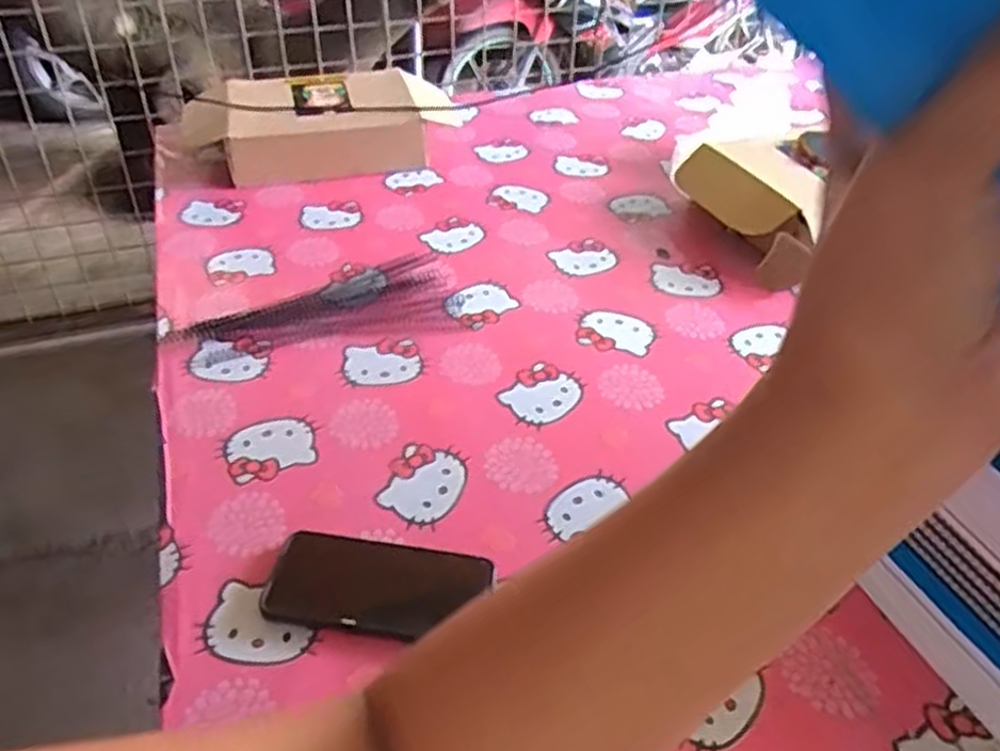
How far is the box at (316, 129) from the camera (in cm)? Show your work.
Edges: (173, 138), (461, 117)
Real span ≈ 41.7 cm
Span in the image = √((461 − 173)² + (138 − 117)²) = 289 px
Focal length ≈ 820 px
Depth = focal length × real span / span in the image = 820 × 41.7 / 289 = 118.3 cm
